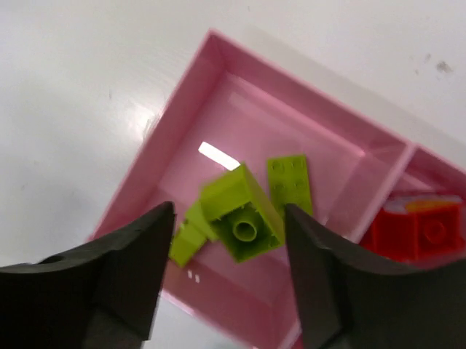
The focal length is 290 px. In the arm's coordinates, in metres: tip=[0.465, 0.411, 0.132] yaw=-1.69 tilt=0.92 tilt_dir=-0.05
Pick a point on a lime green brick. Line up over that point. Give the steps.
Lime green brick: pixel (244, 218)
Where the gripper would land: (231, 207)
Error right in the image ≈ 0.008 m
Error up in the image ≈ -0.007 m
Image right, in the arm's axes = (cos(yaw), sin(yaw)) = (cos(-1.69), sin(-1.69)) = (-0.119, -0.993)
Image up, in the arm's axes = (-sin(yaw), cos(yaw)) = (0.993, -0.119)
Move = error right × image right + error up × image up = 0.008 × (-0.119, -0.993) + (-0.007) × (0.993, -0.119) = (-0.008, -0.007) m
New position = tip + move = (0.465, 0.411) + (-0.008, -0.007) = (0.457, 0.404) m
Length of the move = √((-0.008)² + (-0.007)²) = 0.011 m
Lined up to begin with (within 0.02 m)? 0.011 < 0.02, so yes
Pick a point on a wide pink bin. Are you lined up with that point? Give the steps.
Wide pink bin: pixel (181, 123)
Where the gripper would land: (231, 207)
Error right in the image ≈ -0.047 m
Error up in the image ≈ 0.061 m
Image right, in the arm's axes = (cos(yaw), sin(yaw)) = (cos(-1.69), sin(-1.69)) = (-0.119, -0.993)
Image up, in the arm's axes = (-sin(yaw), cos(yaw)) = (0.993, -0.119)
Move = error right × image right + error up × image up = -0.047 × (-0.119, -0.993) + 0.061 × (0.993, -0.119) = (0.066, 0.039) m
New position = tip + move = (0.465, 0.411) + (0.066, 0.039) = (0.531, 0.450) m
Length of the move = √(0.066² + 0.039²) = 0.077 m
Lined up (within 0.02 m)? 0.077 ≥ 0.02, so no
